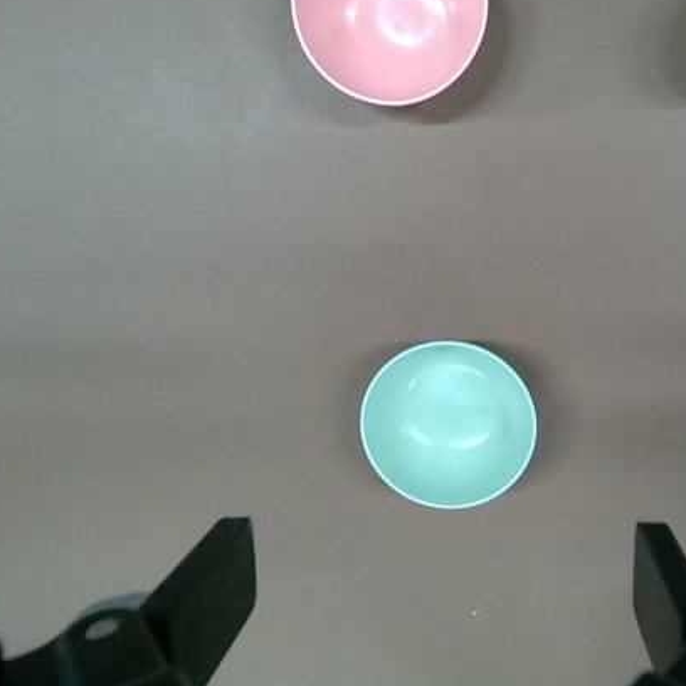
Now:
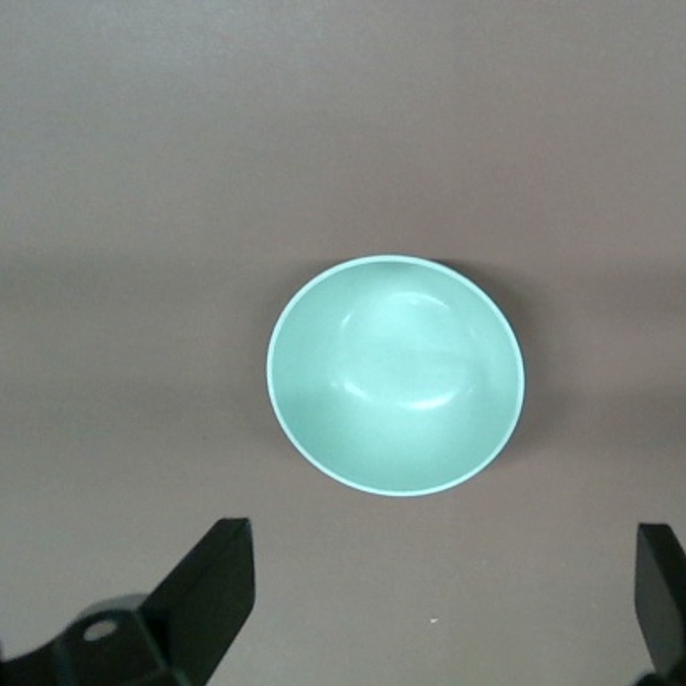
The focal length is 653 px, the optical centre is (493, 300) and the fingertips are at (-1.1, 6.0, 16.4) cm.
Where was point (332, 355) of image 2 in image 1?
[401, 409]
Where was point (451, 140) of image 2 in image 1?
[482, 259]
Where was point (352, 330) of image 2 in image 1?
[415, 392]
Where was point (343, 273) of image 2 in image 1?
[410, 354]
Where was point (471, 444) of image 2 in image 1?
[500, 470]
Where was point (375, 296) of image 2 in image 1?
[431, 368]
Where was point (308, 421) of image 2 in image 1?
[386, 455]
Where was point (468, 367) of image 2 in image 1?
[496, 416]
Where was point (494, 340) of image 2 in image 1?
[515, 396]
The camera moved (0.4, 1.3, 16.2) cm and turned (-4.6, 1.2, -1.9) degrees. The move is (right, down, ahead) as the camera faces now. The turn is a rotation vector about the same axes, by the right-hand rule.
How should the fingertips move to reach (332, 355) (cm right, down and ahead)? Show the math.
Same point in image 1: (401, 409)
Lens distortion: small
With the camera's turn undone = (401, 409) rotated by (4.6, -1.2, 1.9) degrees = (385, 353)
Disparity in x = 385 - 332 = 53 px
Pixels from centre = 385 - 493 = -108 px
Depth = (focal length · move right - pixels from centre · move ahead) / disparity = (653 · 0.4 - (-108) · 16.2) / 53 = (261.2 - (-1749.6)) / 53 = 2010.8 / 53 = 37.9 cm
Right of the camera = (x - centre x) · depth / focal length = (332 - 493) · 37.9 / 653 = -9.3 cm
Down from the camera = (y - centre y) · depth / focal length = (355 - 300) · 37.9 / 653 = 3.2 cm
From the fingertips = (right, down, depth) - fingertips = (-9.3, 3.2, 37.9) - (-1.1, 6.0, 16.4) = (-8.2, -2.8, 21.5) cm
If I closed now, would that point be between the fingertips? no
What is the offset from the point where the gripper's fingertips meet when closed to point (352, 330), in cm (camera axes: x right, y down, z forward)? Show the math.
Same point in image 1: (415, 392)
Lens distortion: small
With the camera's turn undone = (415, 392) rotated by (4.6, -1.2, 1.9) degrees = (400, 336)
Disparity in x = 400 - 352 = 48 px
Pixels from centre = 400 - 493 = -93 px
Depth = (focal length · move right - pixels from centre · move ahead) / disparity = (653 · 0.4 - (-93) · 16.2) / 48 = (261.2 - (-1506.6)) / 48 = 1767.8 / 48 = 36.8 cm
Right of the camera = (x - centre x) · depth / focal length = (352 - 493) · 36.8 / 653 = -7.9 cm
Down from the camera = (y - centre y) · depth / focal length = (330 - 300) · 36.8 / 653 = 1.7 cm
From the fingertips = (right, down, depth) - fingertips = (-7.9, 1.7, 36.8) - (-1.1, 6.0, 16.4) = (-6.8, -4.3, 20.4) cm
If I closed now, would that point be between the fingertips? no
